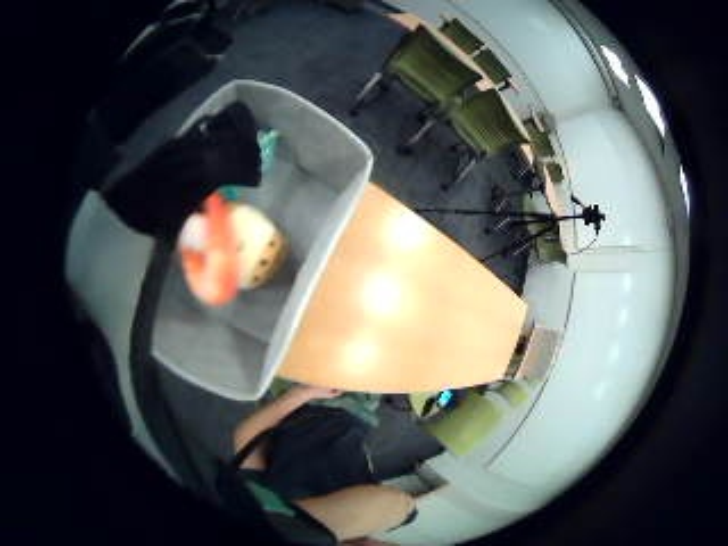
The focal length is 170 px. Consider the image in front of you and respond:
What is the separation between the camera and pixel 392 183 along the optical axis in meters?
1.219
